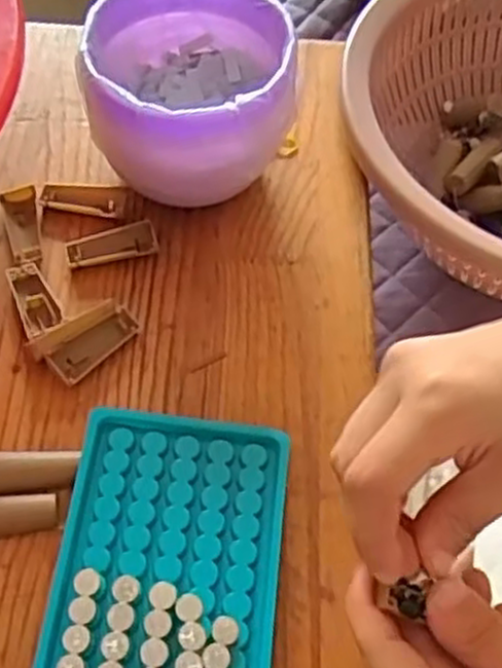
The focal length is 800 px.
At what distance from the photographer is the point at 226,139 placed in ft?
1.300

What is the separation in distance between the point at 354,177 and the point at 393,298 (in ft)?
0.366

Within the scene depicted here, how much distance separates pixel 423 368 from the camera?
0.866 feet

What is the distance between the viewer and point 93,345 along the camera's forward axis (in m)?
0.408

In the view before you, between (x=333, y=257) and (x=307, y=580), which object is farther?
(x=333, y=257)

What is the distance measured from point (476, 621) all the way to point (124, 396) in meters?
0.204

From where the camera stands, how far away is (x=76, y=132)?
492 mm

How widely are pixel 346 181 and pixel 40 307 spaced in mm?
194

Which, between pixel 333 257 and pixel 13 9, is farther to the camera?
pixel 333 257

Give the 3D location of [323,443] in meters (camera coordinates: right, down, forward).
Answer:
(0.035, 0.054, 0.394)

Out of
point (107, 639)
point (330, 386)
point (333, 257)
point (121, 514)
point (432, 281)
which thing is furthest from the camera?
point (432, 281)

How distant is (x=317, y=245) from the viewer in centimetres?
45.5

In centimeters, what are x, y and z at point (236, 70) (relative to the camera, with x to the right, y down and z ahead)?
(-0.9, -14.7, 45.1)

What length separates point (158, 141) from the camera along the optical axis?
394mm

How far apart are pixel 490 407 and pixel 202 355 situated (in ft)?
0.615

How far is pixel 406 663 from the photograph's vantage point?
25.3 centimetres

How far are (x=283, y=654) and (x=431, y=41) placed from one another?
0.432 metres

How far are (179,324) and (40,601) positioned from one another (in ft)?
0.508

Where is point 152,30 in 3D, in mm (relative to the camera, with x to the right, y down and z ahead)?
(-56, -171, 453)

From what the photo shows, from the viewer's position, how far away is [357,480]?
25.3 cm

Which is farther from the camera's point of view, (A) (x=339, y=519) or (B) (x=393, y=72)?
(B) (x=393, y=72)

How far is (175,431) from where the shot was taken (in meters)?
0.378

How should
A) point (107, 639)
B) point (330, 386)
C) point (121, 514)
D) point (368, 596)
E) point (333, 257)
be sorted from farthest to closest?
point (333, 257) > point (330, 386) > point (121, 514) > point (107, 639) > point (368, 596)
